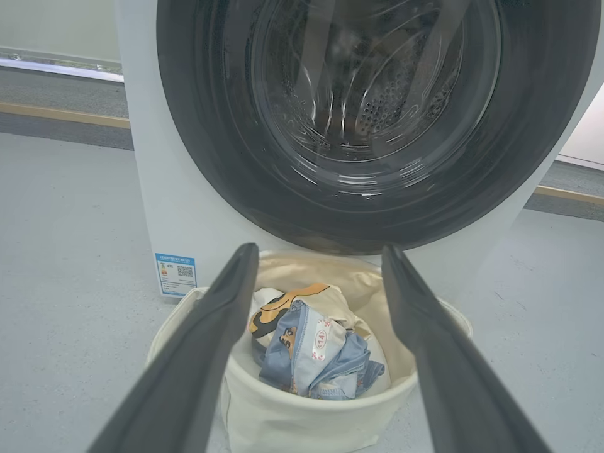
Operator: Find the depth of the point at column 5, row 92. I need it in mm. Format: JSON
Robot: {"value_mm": 1116}
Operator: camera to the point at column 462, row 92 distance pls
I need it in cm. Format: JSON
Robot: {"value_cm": 38.7}
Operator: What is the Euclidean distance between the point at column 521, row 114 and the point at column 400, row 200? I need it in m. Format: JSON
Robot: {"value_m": 0.186}
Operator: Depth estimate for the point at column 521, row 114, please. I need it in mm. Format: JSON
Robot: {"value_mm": 356}
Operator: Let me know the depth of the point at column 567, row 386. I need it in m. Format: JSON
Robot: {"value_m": 0.622}
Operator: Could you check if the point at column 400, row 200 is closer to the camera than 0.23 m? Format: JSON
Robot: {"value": false}
